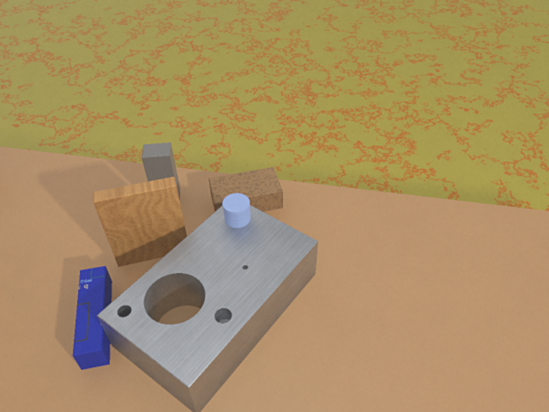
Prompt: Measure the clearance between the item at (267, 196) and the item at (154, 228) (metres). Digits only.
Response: 0.033

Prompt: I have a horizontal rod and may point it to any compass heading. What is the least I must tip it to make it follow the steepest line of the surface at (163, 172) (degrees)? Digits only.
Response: 90

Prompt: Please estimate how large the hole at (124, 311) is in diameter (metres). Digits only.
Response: 0.010

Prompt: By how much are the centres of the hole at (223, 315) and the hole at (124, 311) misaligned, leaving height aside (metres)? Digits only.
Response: 0.066

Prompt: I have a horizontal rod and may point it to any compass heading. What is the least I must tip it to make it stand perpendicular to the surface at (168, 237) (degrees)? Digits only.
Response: 0

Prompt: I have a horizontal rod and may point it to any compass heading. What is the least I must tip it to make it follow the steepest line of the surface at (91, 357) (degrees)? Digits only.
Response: 90

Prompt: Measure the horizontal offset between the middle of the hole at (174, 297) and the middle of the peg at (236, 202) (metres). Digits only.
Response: 0.083

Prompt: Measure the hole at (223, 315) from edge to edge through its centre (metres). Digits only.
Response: 0.012

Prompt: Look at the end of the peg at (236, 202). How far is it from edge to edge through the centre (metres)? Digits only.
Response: 0.020

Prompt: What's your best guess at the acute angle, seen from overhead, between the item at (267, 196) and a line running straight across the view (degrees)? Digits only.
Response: 14

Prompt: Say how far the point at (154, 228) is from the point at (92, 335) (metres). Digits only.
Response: 0.091

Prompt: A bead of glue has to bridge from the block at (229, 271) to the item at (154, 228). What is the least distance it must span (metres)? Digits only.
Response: 0.015

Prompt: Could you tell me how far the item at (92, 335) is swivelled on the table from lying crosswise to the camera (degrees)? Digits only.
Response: 78

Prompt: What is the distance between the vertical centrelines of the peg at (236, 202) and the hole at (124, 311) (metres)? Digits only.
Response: 0.109

